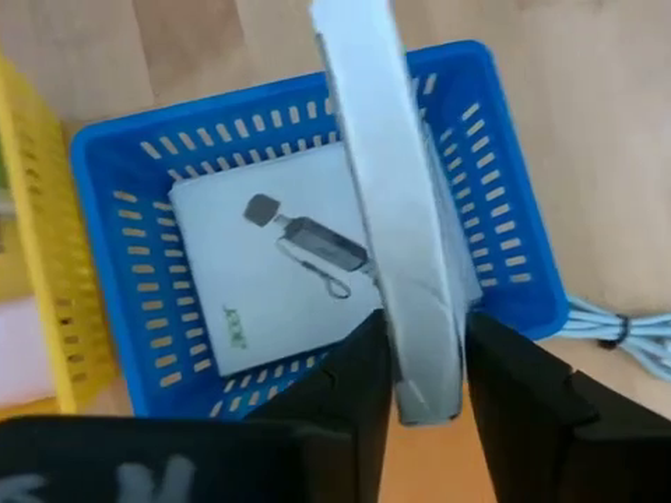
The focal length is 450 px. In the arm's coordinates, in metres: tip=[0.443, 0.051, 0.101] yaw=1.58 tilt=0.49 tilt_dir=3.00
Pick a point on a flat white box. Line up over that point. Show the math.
Flat white box: pixel (394, 210)
Where the gripper would land: (419, 335)
Error right in the picture: about -0.009 m
Error up in the picture: about 0.024 m
Picture right, in the arm's axes = (cos(yaw), sin(yaw)) = (cos(1.58), sin(1.58)) = (-0.009, 1.000)
Picture up, in the arm's axes = (-sin(yaw), cos(yaw)) = (-1.000, -0.009)
Move = error right * picture right + error up * picture up = -0.009 * (-0.009, 1.000) + 0.024 * (-1.000, -0.009) = (-0.024, -0.009) m
Target = tip + move = (0.443, 0.051) + (-0.024, -0.009) = (0.419, 0.042) m
Length of the move = sqrt((-0.024)^2 + (-0.009)^2) = 0.026 m
Lined up already (within 0.02 m)? 0.026 >= 0.02, so no
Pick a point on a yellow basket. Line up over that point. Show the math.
Yellow basket: pixel (10, 281)
Where the gripper would land: (419, 335)
Error right in the picture: about -0.162 m
Error up in the picture: about 0.019 m
Picture right, in the arm's axes = (cos(yaw), sin(yaw)) = (cos(1.58), sin(1.58)) = (-0.009, 1.000)
Picture up, in the arm's axes = (-sin(yaw), cos(yaw)) = (-1.000, -0.009)
Move = error right * picture right + error up * picture up = -0.162 * (-0.009, 1.000) + 0.019 * (-1.000, -0.009) = (-0.018, -0.162) m
Target = tip + move = (0.443, 0.051) + (-0.018, -0.162) = (0.425, -0.111) m
Length of the move = sqrt((-0.018)^2 + (-0.162)^2) = 0.163 m
Lined up already (within 0.02 m)? 0.163 >= 0.02, so no
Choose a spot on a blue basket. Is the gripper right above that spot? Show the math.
Blue basket: pixel (109, 155)
Where the gripper would land: (419, 335)
Error right in the picture: about -0.101 m
Error up in the picture: about 0.062 m
Picture right, in the arm's axes = (cos(yaw), sin(yaw)) = (cos(1.58), sin(1.58)) = (-0.009, 1.000)
Picture up, in the arm's axes = (-sin(yaw), cos(yaw)) = (-1.000, -0.009)
Move = error right * picture right + error up * picture up = -0.101 * (-0.009, 1.000) + 0.062 * (-1.000, -0.009) = (-0.061, -0.102) m
Target = tip + move = (0.443, 0.051) + (-0.061, -0.102) = (0.382, -0.051) m
Length of the move = sqrt((-0.061)^2 + (-0.102)^2) = 0.119 m
Lined up (within 0.02 m)? 0.119 >= 0.02, so no
